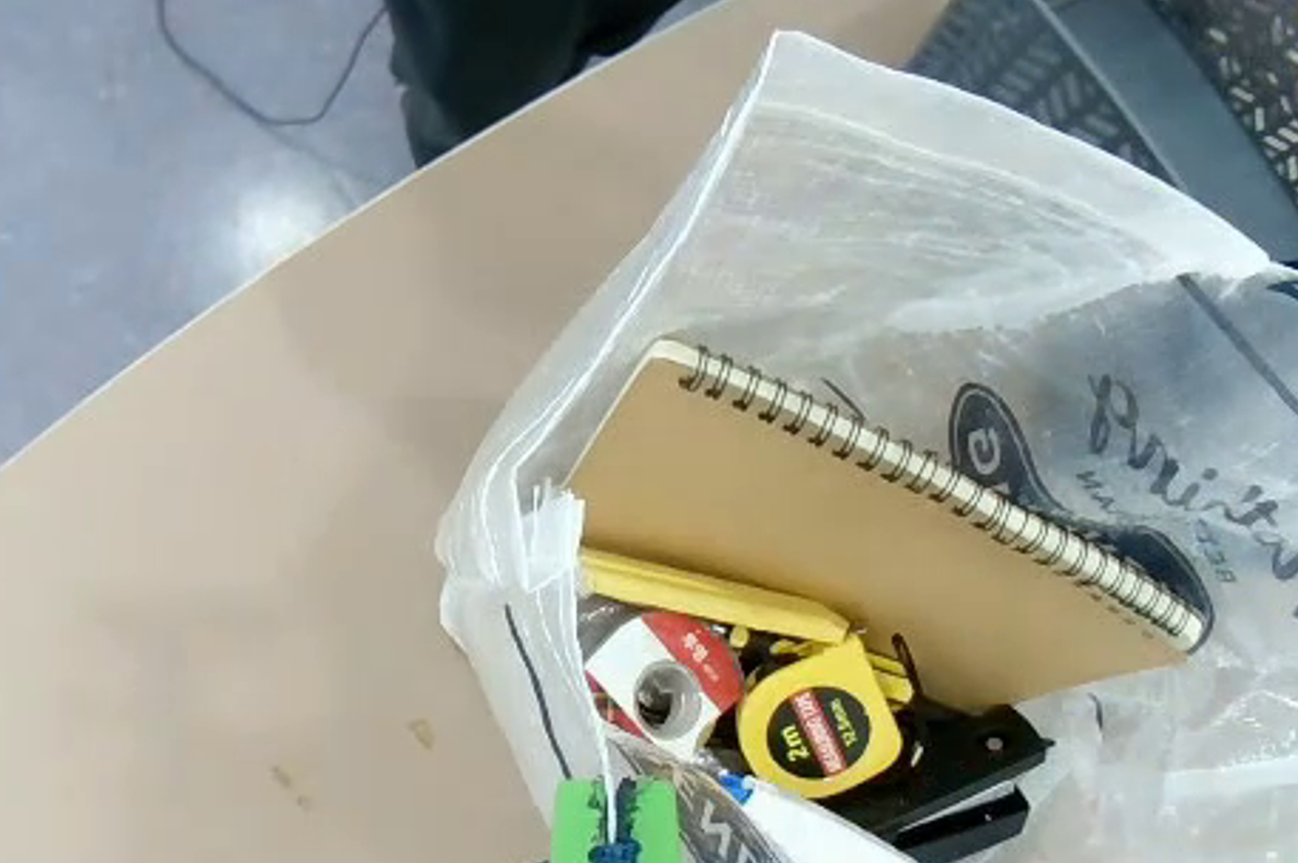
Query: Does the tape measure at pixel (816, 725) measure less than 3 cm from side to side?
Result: no
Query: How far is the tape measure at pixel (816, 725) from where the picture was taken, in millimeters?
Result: approx. 335 mm
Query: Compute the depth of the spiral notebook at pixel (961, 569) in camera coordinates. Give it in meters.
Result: approx. 0.275 m
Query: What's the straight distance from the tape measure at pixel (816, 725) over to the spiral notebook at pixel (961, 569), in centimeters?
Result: approx. 8.5 cm
